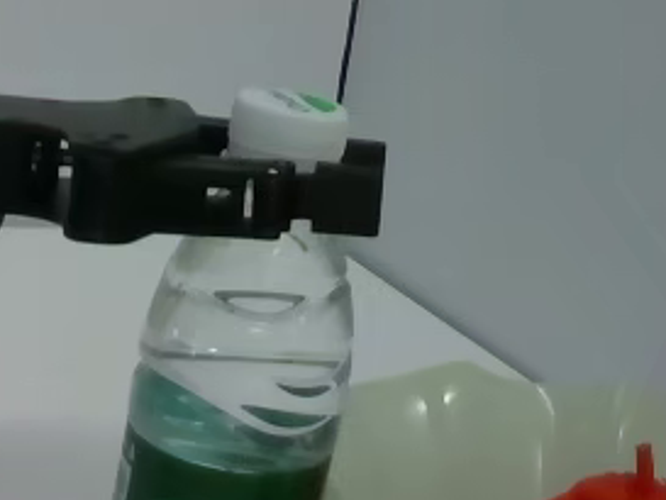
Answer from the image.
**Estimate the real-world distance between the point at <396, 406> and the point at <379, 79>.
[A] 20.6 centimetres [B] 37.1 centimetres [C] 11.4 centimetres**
[B] 37.1 centimetres

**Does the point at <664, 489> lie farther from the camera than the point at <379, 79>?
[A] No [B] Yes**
[A] No

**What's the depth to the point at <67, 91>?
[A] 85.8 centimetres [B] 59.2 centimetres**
[A] 85.8 centimetres

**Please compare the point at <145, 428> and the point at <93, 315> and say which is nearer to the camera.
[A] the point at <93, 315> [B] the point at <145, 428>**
[B] the point at <145, 428>

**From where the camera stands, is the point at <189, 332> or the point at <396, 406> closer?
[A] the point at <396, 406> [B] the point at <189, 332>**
[B] the point at <189, 332>

